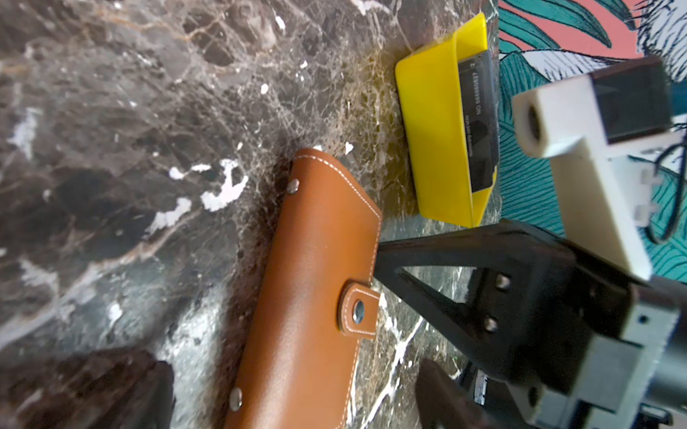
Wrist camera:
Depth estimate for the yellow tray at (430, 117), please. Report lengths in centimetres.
approximately 21.9 centimetres
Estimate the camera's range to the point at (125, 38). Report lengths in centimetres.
approximately 7.6 centimetres
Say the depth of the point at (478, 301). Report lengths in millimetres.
approximately 189 millimetres
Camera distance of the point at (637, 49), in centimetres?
approximately 52.7 centimetres
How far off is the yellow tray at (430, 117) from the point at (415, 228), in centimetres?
approximately 8.3 centimetres
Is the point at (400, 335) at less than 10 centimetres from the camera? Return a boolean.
false
